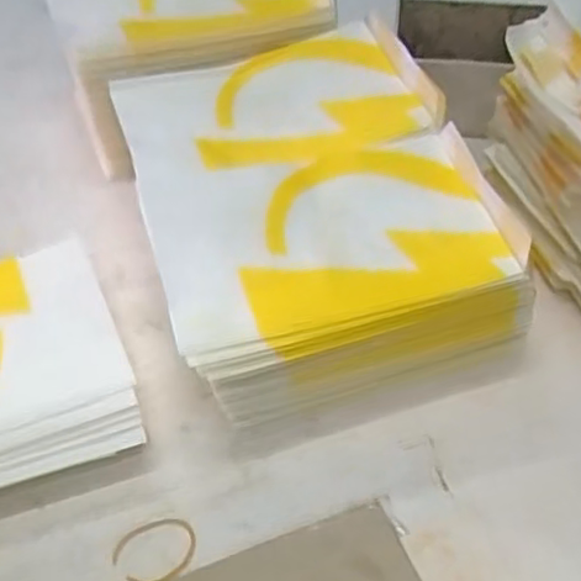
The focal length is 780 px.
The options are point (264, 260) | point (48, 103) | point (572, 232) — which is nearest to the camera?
point (264, 260)

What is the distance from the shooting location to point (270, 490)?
1.281ft

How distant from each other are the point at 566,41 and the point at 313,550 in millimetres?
313

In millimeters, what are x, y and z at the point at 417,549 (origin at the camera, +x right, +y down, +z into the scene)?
(61, 125, 367)

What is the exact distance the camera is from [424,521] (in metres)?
0.376

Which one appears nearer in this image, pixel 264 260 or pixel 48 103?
pixel 264 260

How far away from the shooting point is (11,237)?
54.3 centimetres

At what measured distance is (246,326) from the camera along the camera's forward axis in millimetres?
374

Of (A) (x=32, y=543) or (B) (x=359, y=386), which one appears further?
(B) (x=359, y=386)

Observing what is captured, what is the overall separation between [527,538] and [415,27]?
41.2 cm

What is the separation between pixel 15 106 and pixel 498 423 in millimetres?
446

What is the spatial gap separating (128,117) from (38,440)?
207 mm

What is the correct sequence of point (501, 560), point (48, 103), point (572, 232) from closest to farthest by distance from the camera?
point (501, 560)
point (572, 232)
point (48, 103)

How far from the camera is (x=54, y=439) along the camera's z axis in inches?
15.02

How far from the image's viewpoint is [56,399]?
1.308 ft

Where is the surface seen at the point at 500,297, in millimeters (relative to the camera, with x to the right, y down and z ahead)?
(106, 4, 394)

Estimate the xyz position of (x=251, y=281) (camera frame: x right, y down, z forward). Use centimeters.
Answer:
(-2.0, -0.4, 39.3)

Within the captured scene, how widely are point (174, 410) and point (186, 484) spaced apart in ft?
0.161

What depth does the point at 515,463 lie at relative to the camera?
401 millimetres

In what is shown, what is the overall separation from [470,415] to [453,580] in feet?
0.316

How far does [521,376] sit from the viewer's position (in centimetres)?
43.9

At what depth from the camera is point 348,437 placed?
414 mm

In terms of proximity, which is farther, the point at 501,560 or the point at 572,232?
the point at 572,232
